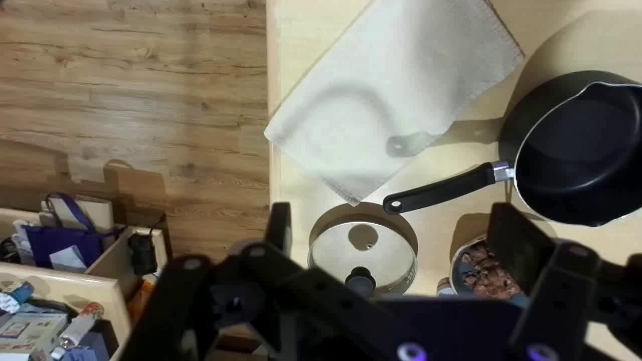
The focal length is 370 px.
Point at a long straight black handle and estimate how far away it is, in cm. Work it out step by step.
Location: (435, 193)
Endpoints: (384, 209), (494, 172)
Size in pixels = sqrt((494 - 384)^2 + (209 - 172)^2) = 116 px
Actual size: about 16.7 cm
Depth = focal length * actual size / size in pixels = 370 * 16.7 / 116 = 53.3 cm
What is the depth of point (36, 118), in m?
1.547
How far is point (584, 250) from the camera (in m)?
0.117
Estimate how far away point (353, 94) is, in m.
0.563
